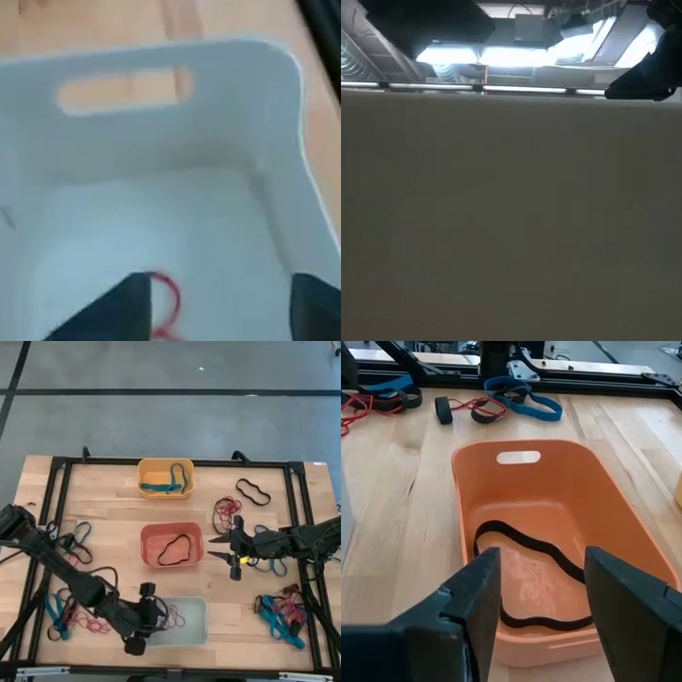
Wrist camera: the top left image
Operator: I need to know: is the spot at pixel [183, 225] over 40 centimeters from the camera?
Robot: no
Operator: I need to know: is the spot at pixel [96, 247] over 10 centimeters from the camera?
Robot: yes
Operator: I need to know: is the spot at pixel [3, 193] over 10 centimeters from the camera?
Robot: yes
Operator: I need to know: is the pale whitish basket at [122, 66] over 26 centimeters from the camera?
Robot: no
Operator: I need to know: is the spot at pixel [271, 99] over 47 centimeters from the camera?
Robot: no
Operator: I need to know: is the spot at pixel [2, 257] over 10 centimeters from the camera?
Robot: yes
